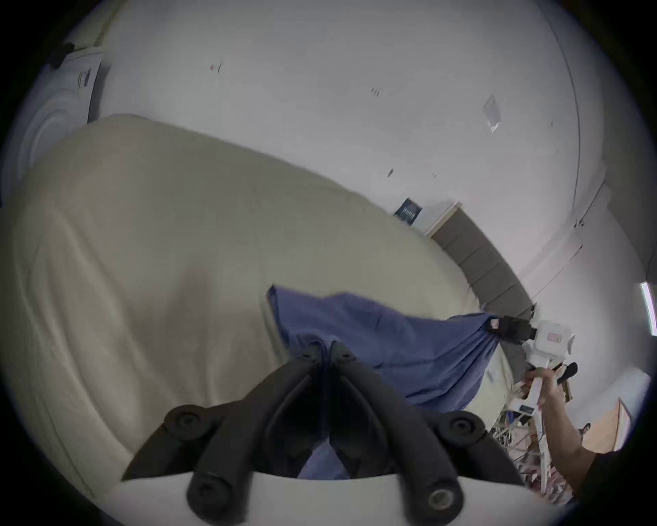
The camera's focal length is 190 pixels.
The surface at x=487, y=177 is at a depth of 1036 mm.
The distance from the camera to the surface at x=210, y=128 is 578 mm.
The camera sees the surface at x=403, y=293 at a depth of 521 mm.
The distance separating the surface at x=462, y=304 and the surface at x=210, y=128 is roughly 1330 mm.
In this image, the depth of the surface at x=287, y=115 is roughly 633 mm.
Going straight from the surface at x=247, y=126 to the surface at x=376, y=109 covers 563 mm.
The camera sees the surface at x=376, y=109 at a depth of 670 mm.
